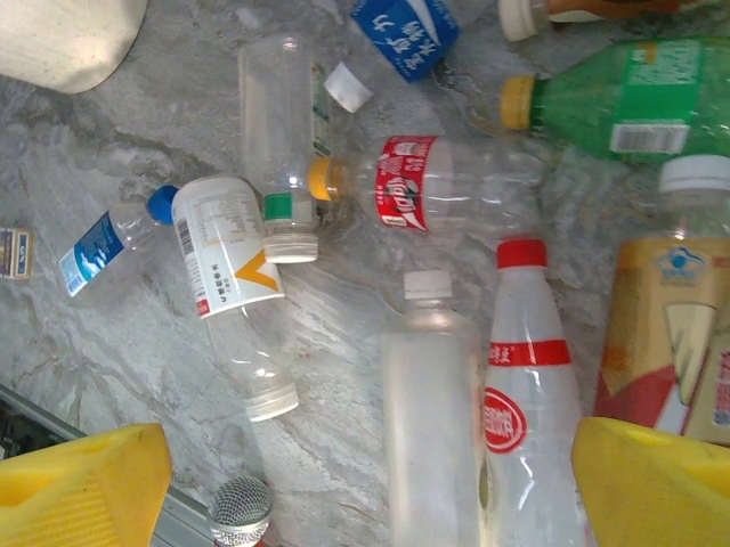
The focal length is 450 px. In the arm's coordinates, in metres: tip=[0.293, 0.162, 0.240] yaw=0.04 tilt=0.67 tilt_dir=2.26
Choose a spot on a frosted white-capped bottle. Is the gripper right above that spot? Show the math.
Frosted white-capped bottle: pixel (431, 388)
Going straight down, the gripper lands at: (507, 353)
Offset right in the image ≈ -0.041 m
Offset up in the image ≈ -0.020 m
Image right, in the arm's axes = (cos(yaw), sin(yaw)) = (cos(0.04), sin(0.04)) = (0.999, 0.040)
Image up, in the arm's axes = (-sin(yaw), cos(yaw)) = (-0.040, 0.999)
Move = offset right × image right + offset up × image up = -0.041 × (0.999, 0.040) + (-0.020) × (-0.040, 0.999) = (-0.040, -0.022) m
New position = tip + move = (0.293, 0.162) + (-0.040, -0.022) = (0.253, 0.140) m
Distance to move = √((-0.040)² + (-0.022)²) = 0.046 m
Lined up (within 0.02 m)? 0.046 ≥ 0.02, so no
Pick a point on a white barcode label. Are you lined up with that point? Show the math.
White barcode label: pixel (632, 137)
Going straight down, the gripper lands at: (507, 353)
Offset right in the image ≈ 0.069 m
Offset up in the image ≈ 0.110 m
Image right, in the arm's axes = (cos(yaw), sin(yaw)) = (cos(0.04), sin(0.04)) = (0.999, 0.040)
Image up, in the arm's axes = (-sin(yaw), cos(yaw)) = (-0.040, 0.999)
Move = offset right × image right + offset up × image up = 0.069 × (0.999, 0.040) + 0.110 × (-0.040, 0.999) = (0.065, 0.113) m
New position = tip + move = (0.293, 0.162) + (0.065, 0.113) = (0.358, 0.275) m
Distance to move = √(0.065² + 0.113²) = 0.130 m
Lined up (within 0.02 m)? 0.130 ≥ 0.02, so no
